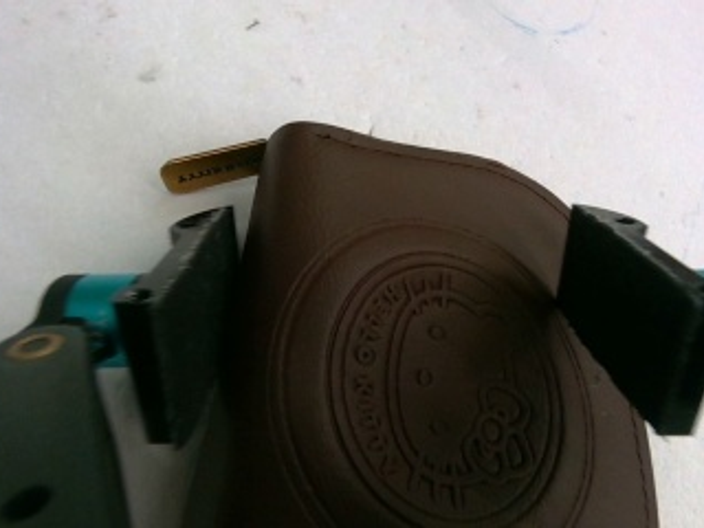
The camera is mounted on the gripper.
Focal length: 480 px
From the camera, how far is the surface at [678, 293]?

About 68 mm

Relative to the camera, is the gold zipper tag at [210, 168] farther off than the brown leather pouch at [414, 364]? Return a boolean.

True

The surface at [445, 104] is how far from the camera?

About 141 mm

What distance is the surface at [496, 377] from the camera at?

About 87 mm

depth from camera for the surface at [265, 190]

About 93 mm

